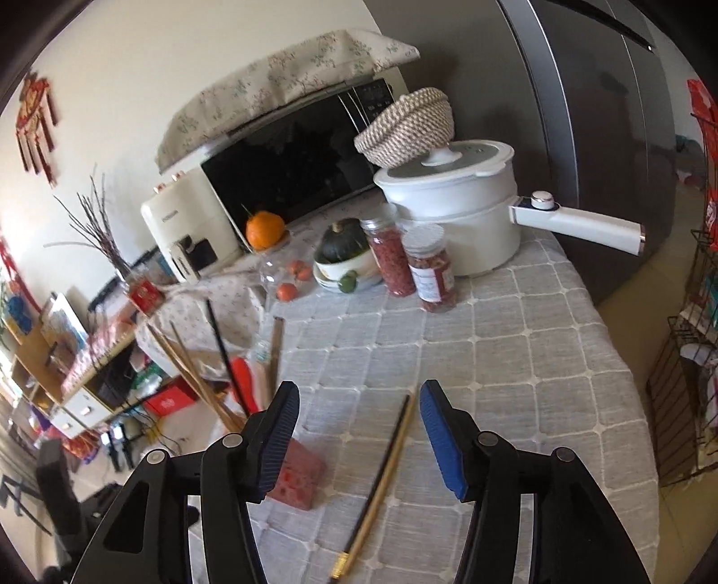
> Estimate the distance between the camera and the surface at (524, 169). No need to be exact.
0.45 meters.
> How much distance separates the camera from the surface at (506, 223)? No need to be exact.
0.35 meters.
> From where this photo was taken, how far away is the surface at (459, 439)? No need to be exact.
0.08 meters.
